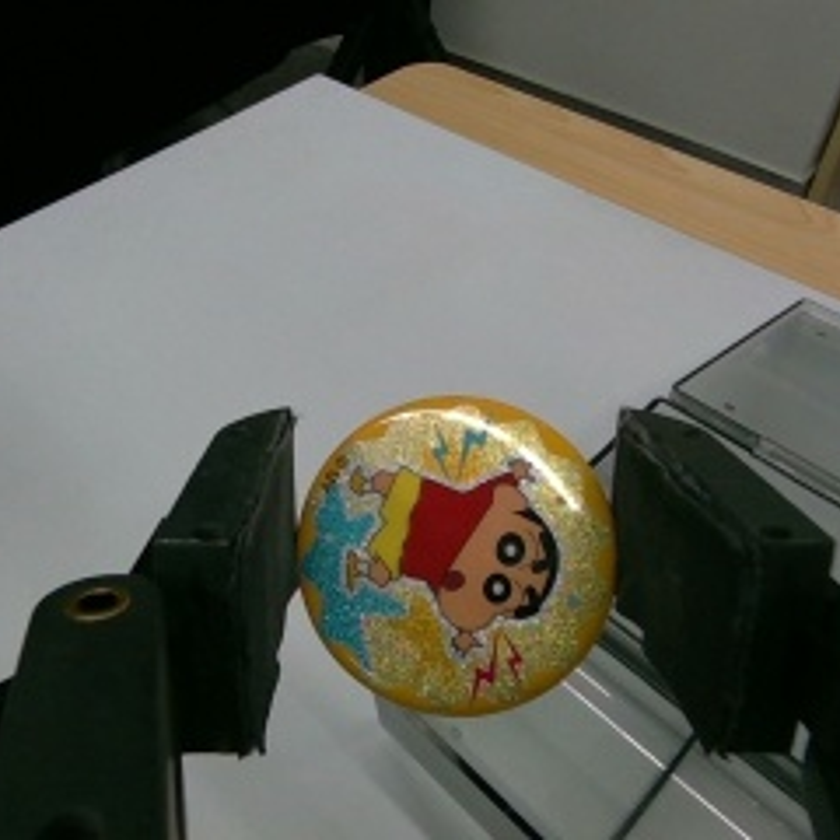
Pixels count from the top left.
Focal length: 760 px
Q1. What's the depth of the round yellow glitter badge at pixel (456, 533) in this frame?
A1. 3.6 inches

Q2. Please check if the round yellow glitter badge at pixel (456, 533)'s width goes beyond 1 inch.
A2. yes

